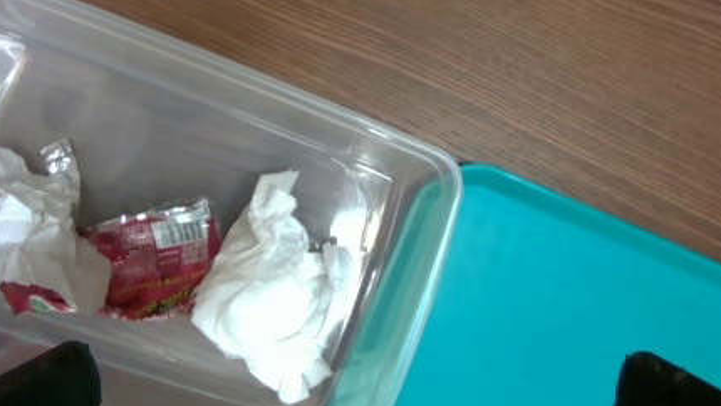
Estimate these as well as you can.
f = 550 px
<question>At what distance from the camera does the surface at (x=540, y=183) appear (cm)?</question>
<answer>Approximately 39.2 centimetres</answer>
<question>What is the distance between the camera and the surface at (x=532, y=88) (cm)?</question>
<answer>Approximately 39.1 centimetres</answer>
<question>Quick one: depth of the crumpled white napkins at (x=272, y=287) (cm)? (Use 'skip' if it's out of view.)</question>
<answer>Approximately 31.5 centimetres</answer>
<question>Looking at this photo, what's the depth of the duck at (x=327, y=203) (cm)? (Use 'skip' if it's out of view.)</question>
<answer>skip</answer>
<question>Point to a red foil packet, then give the depth in cm. (Use 'skip' if it's out of view.)</question>
<answer>(x=148, y=260), 33.7 centimetres</answer>
